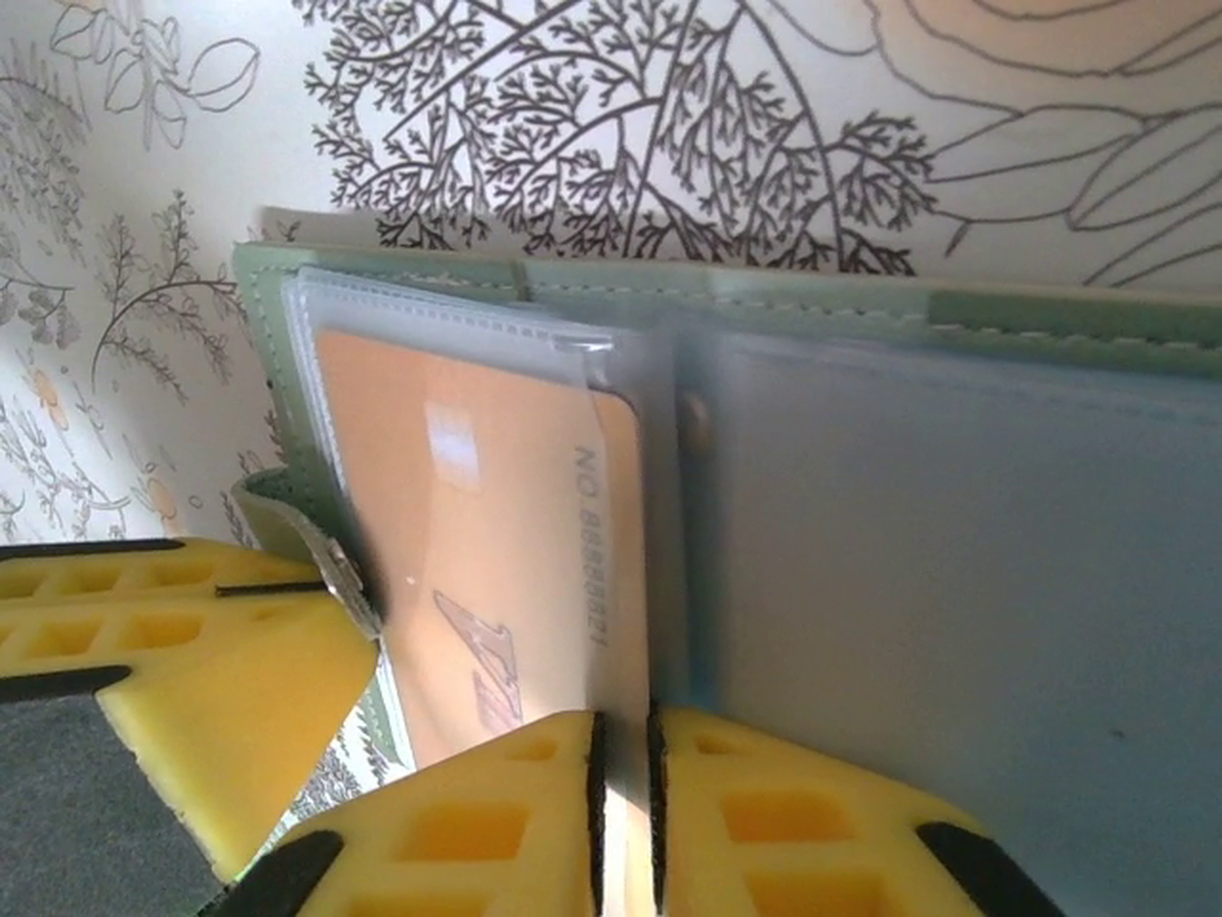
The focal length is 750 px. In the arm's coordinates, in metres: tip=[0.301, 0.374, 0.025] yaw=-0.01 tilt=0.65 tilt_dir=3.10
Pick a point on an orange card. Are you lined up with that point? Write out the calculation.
Orange card: pixel (478, 535)
Spot straight below the gripper: (626, 742)
Offset right in the picture ~ -0.022 m
Offset up in the picture ~ 0.024 m
Picture right, in the arm's axes = (cos(yaw), sin(yaw)) = (cos(-0.01), sin(-0.01)) = (1.000, -0.010)
Picture up, in the arm's axes = (-sin(yaw), cos(yaw)) = (0.010, 1.000)
Move = offset right * picture right + offset up * picture up = -0.022 * (1.000, -0.010) + 0.024 * (0.010, 1.000) = (-0.022, 0.024) m
Goal = tip + move = (0.301, 0.374) + (-0.022, 0.024) = (0.279, 0.398) m
Distance to move = sqrt((-0.022)**2 + 0.024**2) = 0.033 m
Lined up (within 0.02 m)? 0.033 >= 0.02, so no
